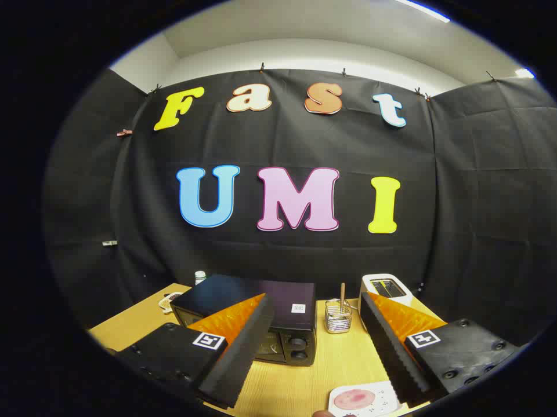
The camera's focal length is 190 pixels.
(1) Estimate depth: the black toaster oven located at <286, 317>.
(a) 31.6 cm
(b) 14.5 cm
Solution: (a)
(2) Estimate depth: the white appliance located at <385, 288>.
(a) 85.1 cm
(b) 162.6 cm
(c) 44.6 cm
(d) 310.6 cm
Solution: (c)
(3) Estimate depth: the surface at <444, 196>.
(a) 149.3 cm
(b) 75.1 cm
Solution: (b)
(4) Estimate depth: the surface at <297, 82>.
(a) 83.4 cm
(b) 47.5 cm
(c) 146.3 cm
(d) 27.1 cm
Solution: (a)
(5) Estimate depth: the surface at <249, 127>.
(a) 46.7 cm
(b) 25.8 cm
(c) 152.2 cm
(d) 84.3 cm
Solution: (d)
(6) Estimate depth: the surface at <355, 238>.
(a) 353.0 cm
(b) 216.6 cm
(c) 133.0 cm
(d) 81.6 cm
Solution: (d)
